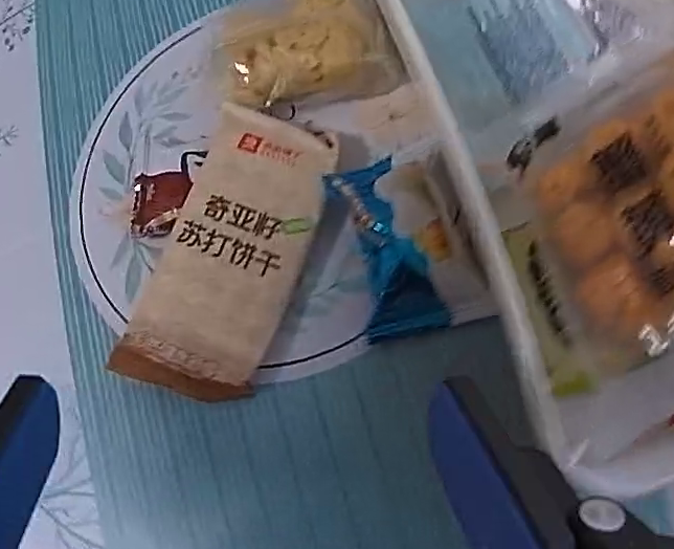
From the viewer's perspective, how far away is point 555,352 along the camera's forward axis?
21.4 cm

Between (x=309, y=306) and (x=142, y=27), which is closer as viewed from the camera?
(x=309, y=306)

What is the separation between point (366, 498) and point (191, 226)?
5.33 inches

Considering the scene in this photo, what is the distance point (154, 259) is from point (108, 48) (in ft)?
0.469

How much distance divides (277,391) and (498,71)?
0.160 m

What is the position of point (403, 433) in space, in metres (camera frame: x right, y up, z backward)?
(0.027, -0.063, -0.250)

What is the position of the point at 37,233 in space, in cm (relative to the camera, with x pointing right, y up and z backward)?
(-16.0, 2.0, -31.6)

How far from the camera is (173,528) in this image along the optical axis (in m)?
0.256

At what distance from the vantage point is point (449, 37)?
0.266 meters

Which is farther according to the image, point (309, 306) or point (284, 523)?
point (309, 306)

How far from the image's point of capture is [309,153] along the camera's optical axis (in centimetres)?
27.4

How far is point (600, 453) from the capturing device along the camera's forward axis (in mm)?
203

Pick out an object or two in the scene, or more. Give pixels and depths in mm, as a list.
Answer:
- yellow puffed snack [302, 45]: 279 mm
- blue wrapper [394, 249]: 249 mm
- orange biscuit pack [639, 216]: 188 mm
- beige cracker packet [226, 258]: 266 mm
- small red wrapper [158, 201]: 287 mm

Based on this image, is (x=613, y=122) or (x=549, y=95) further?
(x=549, y=95)

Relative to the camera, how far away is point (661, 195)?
0.607ft

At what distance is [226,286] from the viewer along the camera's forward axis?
265 millimetres

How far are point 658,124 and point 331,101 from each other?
0.521ft

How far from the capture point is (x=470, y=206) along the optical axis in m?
0.184
